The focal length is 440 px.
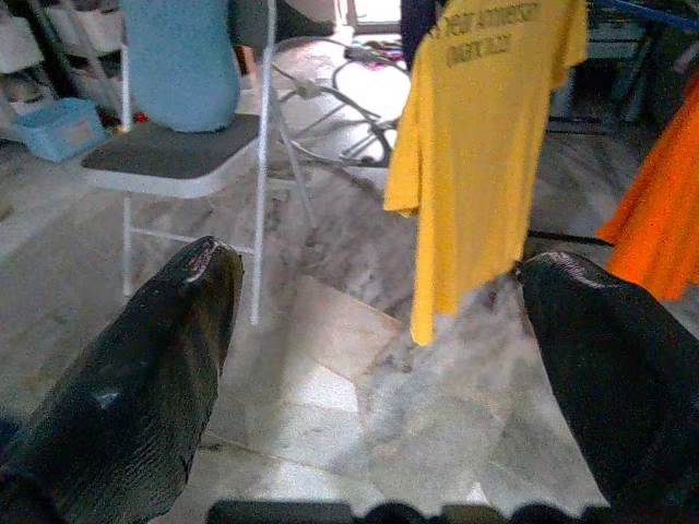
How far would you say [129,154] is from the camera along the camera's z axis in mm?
963

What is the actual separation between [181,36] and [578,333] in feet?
3.508

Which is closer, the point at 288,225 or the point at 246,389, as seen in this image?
the point at 246,389

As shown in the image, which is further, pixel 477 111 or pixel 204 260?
pixel 477 111

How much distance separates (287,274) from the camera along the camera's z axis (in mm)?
1210

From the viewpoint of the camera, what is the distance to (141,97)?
1026mm

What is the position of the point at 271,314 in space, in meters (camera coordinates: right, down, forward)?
(-0.194, 0.139, 1.108)

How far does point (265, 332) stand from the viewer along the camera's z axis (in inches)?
42.08

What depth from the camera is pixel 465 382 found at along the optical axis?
93.3 centimetres

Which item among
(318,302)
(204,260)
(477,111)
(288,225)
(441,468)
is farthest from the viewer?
(288,225)

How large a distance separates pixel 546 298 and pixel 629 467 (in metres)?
0.035

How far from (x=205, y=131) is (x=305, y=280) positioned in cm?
44.3

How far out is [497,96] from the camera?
26.10 inches

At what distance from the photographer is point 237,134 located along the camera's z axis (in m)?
1.001

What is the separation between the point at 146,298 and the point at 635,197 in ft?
2.972

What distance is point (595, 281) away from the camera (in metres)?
0.080

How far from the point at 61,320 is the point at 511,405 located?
111.2 centimetres

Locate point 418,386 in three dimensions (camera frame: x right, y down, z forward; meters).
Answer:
(0.146, 0.269, 0.935)

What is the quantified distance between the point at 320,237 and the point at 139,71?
61.9 cm

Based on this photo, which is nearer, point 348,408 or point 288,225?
point 348,408

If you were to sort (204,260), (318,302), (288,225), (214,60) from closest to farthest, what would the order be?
(204,260), (214,60), (318,302), (288,225)

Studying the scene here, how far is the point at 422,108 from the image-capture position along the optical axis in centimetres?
57.3

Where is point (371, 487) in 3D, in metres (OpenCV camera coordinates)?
(0.041, 0.413, 0.803)
